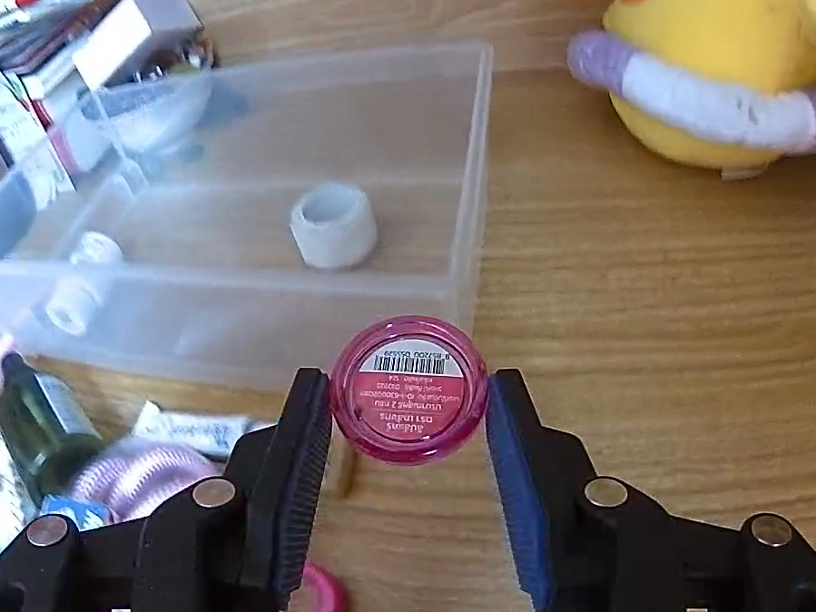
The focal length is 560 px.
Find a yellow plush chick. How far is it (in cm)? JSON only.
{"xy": [723, 11], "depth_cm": 19.2}
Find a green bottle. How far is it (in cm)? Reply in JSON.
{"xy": [47, 429], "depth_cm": 17.3}
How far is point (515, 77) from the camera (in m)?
0.383
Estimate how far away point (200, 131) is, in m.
0.323
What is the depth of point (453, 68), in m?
0.268
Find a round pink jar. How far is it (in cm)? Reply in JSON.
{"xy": [410, 403], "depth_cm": 11.9}
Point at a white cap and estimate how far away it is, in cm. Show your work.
Location: (330, 226)
Edges: (296, 242), (372, 211)
Apparent size = sqrt((372 - 296)**2 + (242 - 211)**2) = 82 px
Actual size ~ 3.8 cm
Depth = focal length * actual size / apparent size = 560 * 3.8 / 82 = 26.0 cm
